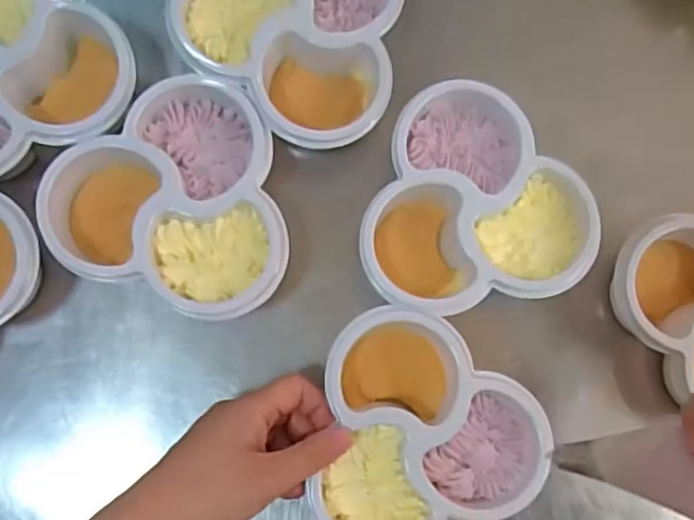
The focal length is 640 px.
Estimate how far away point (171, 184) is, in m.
0.369
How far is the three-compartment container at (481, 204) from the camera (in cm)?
40.3
